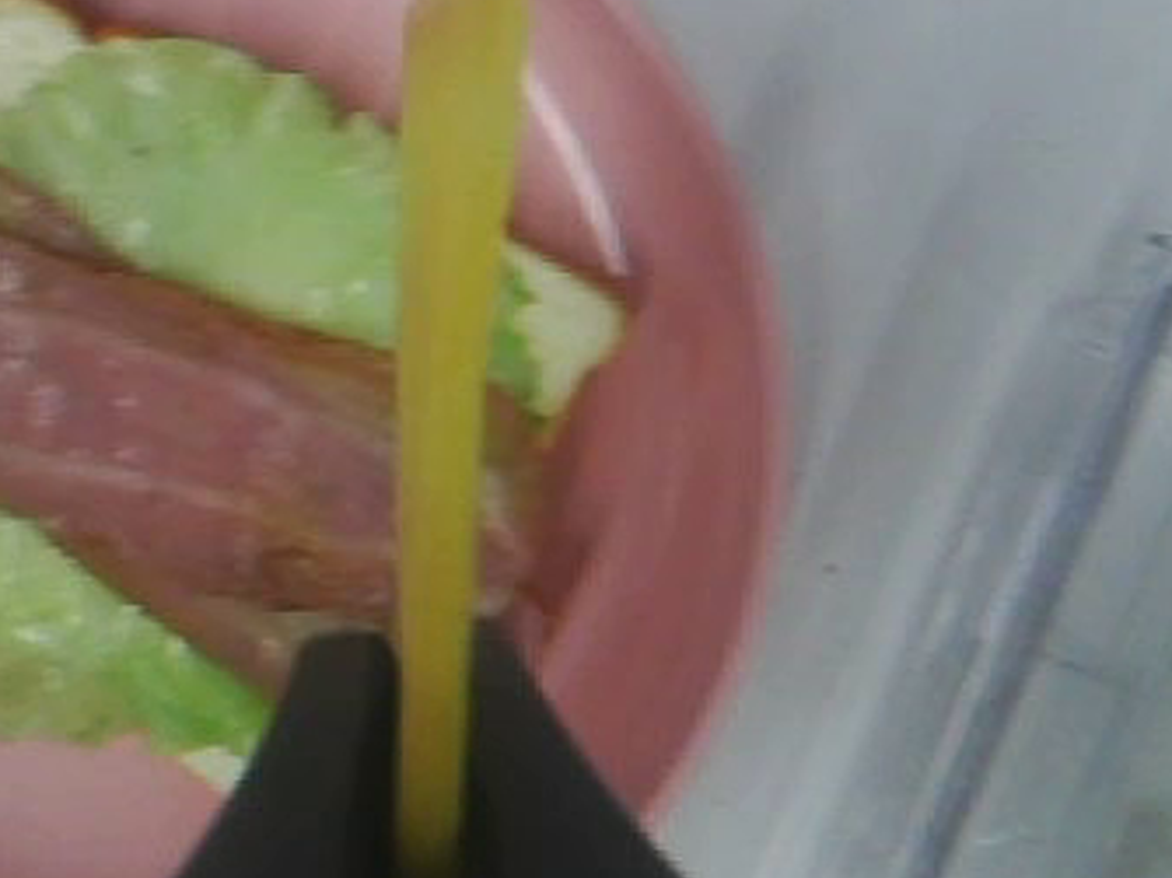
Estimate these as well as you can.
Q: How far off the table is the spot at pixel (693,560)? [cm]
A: 2.0
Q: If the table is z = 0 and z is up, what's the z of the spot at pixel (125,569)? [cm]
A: 3.5
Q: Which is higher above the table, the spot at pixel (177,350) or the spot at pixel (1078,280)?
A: spot at pixel (177,350)
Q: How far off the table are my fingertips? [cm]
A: 19.1
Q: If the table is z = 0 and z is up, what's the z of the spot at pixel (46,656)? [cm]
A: 3.1
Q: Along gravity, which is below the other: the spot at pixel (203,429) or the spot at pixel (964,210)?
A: spot at pixel (964,210)
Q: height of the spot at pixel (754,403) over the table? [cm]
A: 2.9
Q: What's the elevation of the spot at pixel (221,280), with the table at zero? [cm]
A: 3.0
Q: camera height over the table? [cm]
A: 31.0
